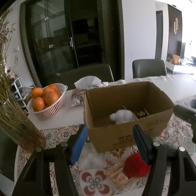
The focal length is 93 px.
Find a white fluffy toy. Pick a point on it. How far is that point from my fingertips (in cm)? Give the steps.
Where the fingertips would meet: pixel (109, 126), depth ≈ 13.1 cm
White fluffy toy: pixel (123, 116), depth ≈ 28.3 cm
Forward = object depth - fingertip depth = 28.3 - 13.1 = 15.2 cm
Right of the fingertips ≈ 4.2 cm
Down from the fingertips ≈ 1.0 cm
Distance = √(forward² + right² + down²) = √(15.2² + 4.2² + 1.0²) = 15.8 cm
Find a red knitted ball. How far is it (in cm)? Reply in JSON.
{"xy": [135, 165], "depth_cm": 18.9}
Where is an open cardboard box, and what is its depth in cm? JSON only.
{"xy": [126, 135], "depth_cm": 22.2}
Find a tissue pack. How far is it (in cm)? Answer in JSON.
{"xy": [86, 84], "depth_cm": 45.7}
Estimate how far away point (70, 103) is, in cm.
47.7
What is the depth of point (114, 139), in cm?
22.3
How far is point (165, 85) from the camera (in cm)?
56.0
